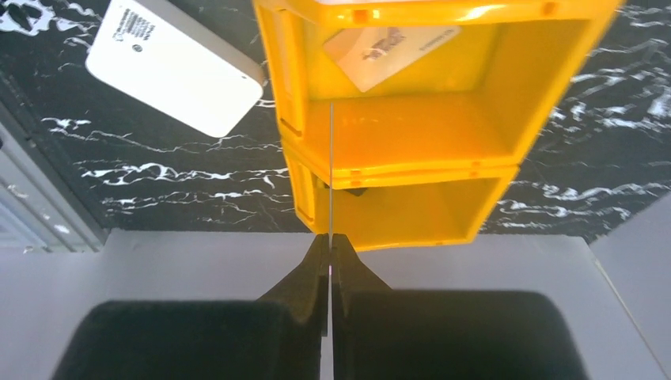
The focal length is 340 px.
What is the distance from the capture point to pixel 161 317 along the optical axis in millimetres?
32

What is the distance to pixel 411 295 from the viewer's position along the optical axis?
3.4cm

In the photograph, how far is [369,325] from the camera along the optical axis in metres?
0.032

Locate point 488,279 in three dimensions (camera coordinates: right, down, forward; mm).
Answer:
(222, 125, 496)

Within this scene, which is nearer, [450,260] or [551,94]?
[551,94]

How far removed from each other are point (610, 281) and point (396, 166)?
497mm

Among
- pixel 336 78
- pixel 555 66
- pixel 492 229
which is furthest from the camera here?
pixel 492 229

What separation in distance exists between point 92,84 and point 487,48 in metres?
0.306

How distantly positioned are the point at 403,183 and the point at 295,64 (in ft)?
0.372

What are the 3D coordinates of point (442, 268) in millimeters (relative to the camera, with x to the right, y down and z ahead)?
(154, 109, 495)

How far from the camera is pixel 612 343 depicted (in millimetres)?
467

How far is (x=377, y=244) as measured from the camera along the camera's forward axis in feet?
1.110

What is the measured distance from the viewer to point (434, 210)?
1.167ft

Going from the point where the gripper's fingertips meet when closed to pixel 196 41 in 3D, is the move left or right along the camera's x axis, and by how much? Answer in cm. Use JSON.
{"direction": "left", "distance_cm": 8.3}

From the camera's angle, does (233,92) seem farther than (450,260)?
No

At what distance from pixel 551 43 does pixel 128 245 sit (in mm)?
507

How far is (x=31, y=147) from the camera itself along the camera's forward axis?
0.314 metres

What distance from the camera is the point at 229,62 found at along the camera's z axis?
0.235 metres

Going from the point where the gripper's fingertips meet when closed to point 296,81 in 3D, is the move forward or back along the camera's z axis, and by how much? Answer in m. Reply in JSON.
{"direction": "forward", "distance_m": 0.072}

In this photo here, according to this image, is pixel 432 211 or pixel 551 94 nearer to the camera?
pixel 551 94

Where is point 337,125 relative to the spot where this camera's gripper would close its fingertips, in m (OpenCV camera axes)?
(0.009, -0.071, 0.118)

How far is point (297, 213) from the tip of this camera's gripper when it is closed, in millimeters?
217

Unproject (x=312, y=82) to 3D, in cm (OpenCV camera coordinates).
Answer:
(-1.8, -8.8, 27.2)

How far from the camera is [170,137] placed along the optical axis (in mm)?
313

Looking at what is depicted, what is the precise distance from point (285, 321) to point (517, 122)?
244 mm

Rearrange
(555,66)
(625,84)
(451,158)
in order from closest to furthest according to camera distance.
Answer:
(555,66)
(451,158)
(625,84)

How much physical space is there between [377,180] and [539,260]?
0.417 m
